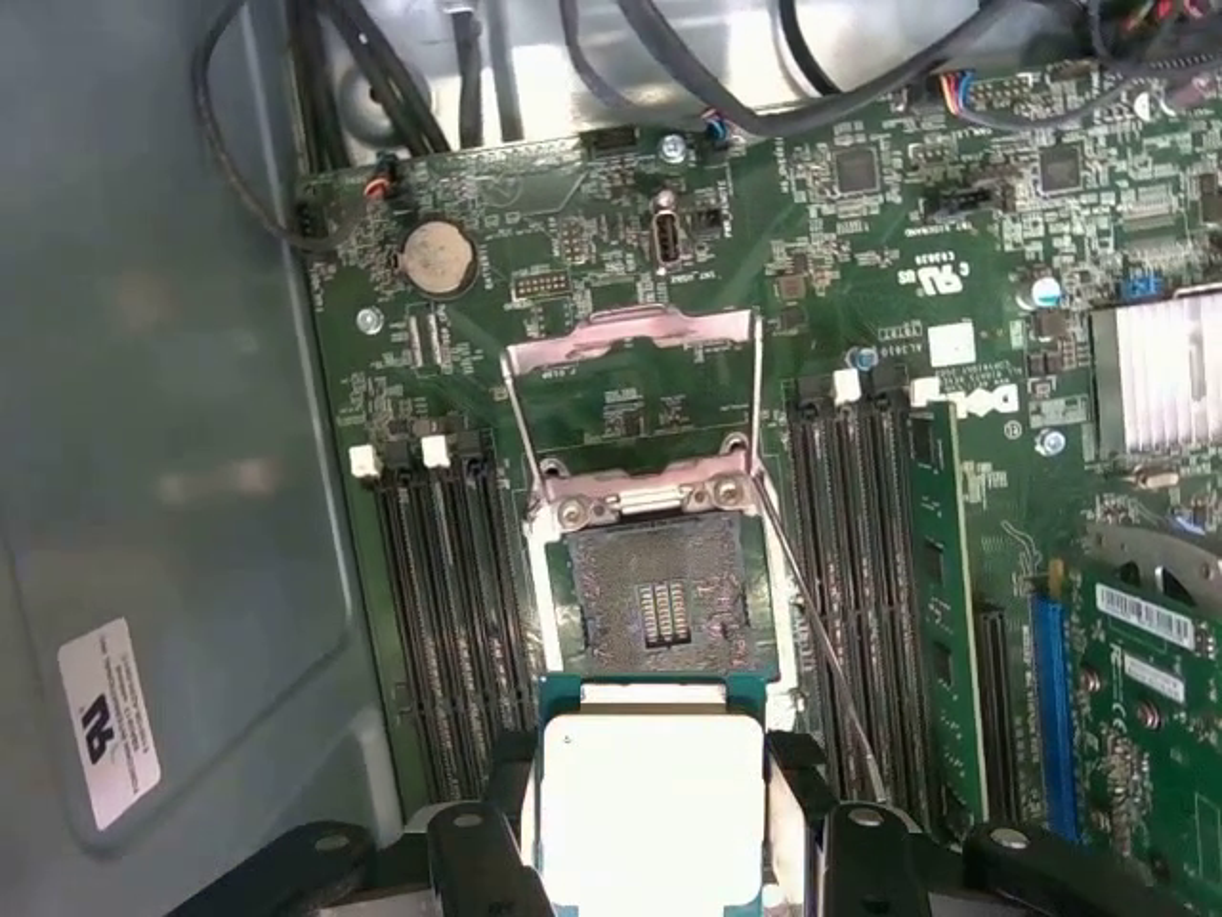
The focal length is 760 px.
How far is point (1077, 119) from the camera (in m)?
0.214
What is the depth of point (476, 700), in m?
0.237
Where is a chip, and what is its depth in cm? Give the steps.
Pixel: (1058, 161)
Opposite edges: (1060, 144), (1060, 191)
Size in pixels = 191 − 144 = 47 px
Real size ≈ 1.4 cm
Distance from the camera = focal length × real size ÷ size in pixels = 760 × 1.4 ÷ 47 = 22.6 cm
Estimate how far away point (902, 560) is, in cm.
22.9
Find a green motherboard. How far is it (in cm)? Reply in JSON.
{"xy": [936, 325], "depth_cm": 22.4}
